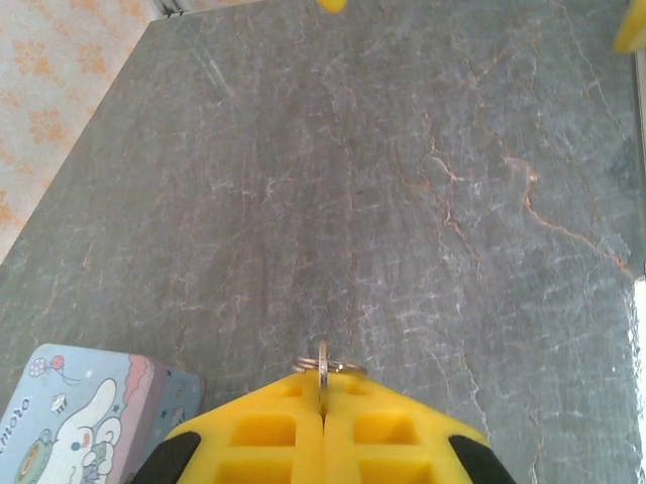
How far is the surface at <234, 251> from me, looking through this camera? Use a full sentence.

The z-distance from the camera to the surface at <234, 251> is 40.9 cm.

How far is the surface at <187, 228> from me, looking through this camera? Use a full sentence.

The z-distance from the camera to the surface at <187, 228> is 44.6 cm.

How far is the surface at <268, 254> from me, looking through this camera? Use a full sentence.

The z-distance from the camera to the surface at <268, 254> is 39.4 cm.

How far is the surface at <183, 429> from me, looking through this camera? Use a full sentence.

The z-distance from the camera to the surface at <183, 429> is 6.5 cm.

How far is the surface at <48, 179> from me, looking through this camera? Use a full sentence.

The z-distance from the camera to the surface at <48, 179> is 59.0 cm.

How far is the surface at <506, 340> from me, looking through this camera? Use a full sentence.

The z-distance from the camera to the surface at <506, 340> is 29.0 cm.

